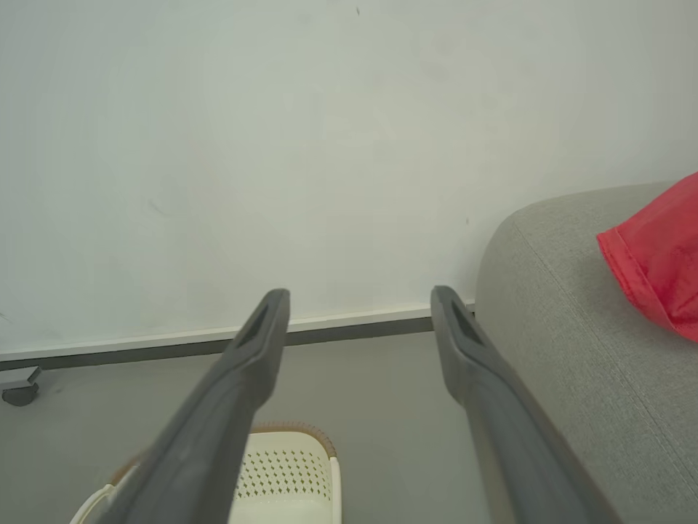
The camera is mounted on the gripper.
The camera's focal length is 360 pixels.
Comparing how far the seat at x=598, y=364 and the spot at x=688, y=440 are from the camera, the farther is the seat at x=598, y=364.
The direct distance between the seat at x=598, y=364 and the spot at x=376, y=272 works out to 0.451m.
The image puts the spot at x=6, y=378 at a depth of 0.758m.
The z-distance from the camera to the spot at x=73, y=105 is 0.562m.
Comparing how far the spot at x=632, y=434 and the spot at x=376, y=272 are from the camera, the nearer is the spot at x=632, y=434.
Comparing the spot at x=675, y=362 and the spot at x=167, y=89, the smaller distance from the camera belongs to the spot at x=675, y=362.
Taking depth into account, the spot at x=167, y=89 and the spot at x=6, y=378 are 0.709m apart.
